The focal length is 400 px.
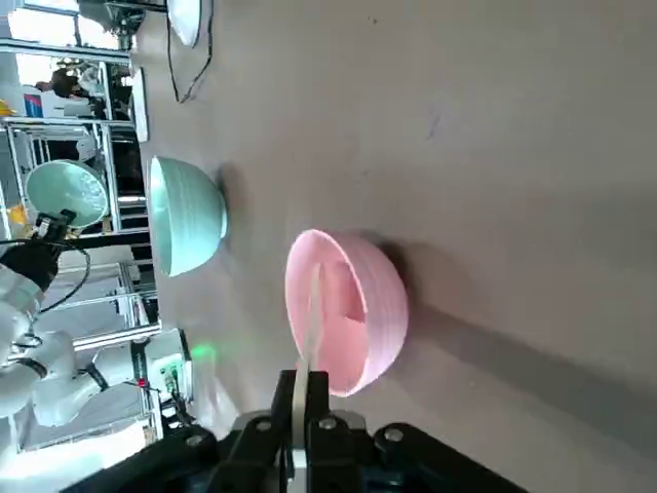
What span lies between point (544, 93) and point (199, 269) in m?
0.84

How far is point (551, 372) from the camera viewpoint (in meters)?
0.20

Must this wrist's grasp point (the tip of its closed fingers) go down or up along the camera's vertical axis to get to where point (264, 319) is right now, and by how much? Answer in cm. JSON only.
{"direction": "down", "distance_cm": 4.8}

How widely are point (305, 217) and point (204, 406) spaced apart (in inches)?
34.76

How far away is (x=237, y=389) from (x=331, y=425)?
706 mm

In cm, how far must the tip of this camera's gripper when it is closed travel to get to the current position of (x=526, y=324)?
12.5

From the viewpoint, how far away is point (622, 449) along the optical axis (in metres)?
0.17

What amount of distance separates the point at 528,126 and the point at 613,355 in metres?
0.11

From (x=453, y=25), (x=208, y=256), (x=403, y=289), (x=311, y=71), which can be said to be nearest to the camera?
(x=453, y=25)

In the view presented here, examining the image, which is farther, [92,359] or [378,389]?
[92,359]

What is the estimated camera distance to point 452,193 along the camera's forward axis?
242 mm

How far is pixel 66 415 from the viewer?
1037 millimetres

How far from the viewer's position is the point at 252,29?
48.3 centimetres

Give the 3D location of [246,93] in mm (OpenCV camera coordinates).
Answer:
(-110, -204, 523)

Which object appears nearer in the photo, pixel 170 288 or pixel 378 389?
pixel 378 389

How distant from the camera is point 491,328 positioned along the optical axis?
0.751ft

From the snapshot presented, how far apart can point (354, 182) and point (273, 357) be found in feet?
1.05

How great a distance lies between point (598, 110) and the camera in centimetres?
16.8

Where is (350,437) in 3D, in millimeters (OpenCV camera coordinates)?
(5, 49, 102)

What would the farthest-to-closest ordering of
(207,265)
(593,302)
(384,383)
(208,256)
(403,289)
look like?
(207,265) → (208,256) → (384,383) → (403,289) → (593,302)

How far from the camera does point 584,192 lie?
0.18 meters

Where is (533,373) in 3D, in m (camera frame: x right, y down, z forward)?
(0.108, 0.066, 0.209)

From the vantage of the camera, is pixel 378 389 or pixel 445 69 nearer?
pixel 445 69

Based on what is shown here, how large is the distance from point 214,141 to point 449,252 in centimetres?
54.5

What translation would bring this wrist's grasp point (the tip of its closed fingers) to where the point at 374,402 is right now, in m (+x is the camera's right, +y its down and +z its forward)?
(0.047, 0.079, 0.189)

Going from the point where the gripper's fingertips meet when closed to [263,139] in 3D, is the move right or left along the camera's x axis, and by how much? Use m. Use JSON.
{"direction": "left", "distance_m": 0.074}

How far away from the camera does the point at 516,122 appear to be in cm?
20.0
